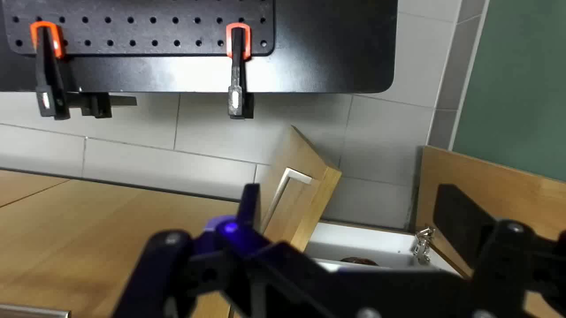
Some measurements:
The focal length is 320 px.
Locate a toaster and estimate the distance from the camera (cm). Toaster not found
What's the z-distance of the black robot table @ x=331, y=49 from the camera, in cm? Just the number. 41.2
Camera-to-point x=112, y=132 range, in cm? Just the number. 112.9
